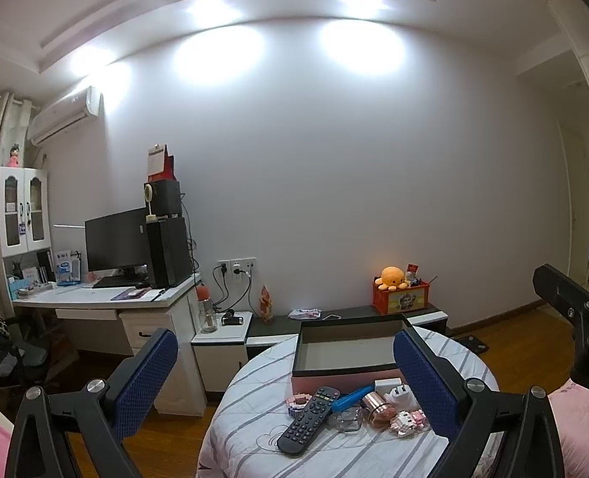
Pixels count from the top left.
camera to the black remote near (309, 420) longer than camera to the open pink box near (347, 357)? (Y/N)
N

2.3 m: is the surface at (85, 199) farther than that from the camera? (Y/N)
N

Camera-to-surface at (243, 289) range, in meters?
1.60

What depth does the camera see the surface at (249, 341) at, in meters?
1.29

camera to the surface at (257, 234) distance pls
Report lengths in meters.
1.58

